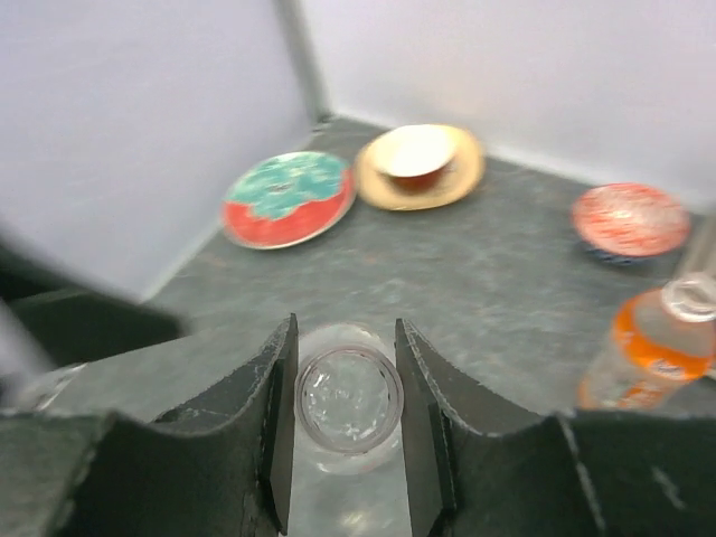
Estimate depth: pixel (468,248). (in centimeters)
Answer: 59.8 cm.
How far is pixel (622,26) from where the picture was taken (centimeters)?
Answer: 49.3 cm.
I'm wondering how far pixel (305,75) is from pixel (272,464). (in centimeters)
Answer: 85.0 cm.
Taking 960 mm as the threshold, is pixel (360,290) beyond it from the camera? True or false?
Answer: False.
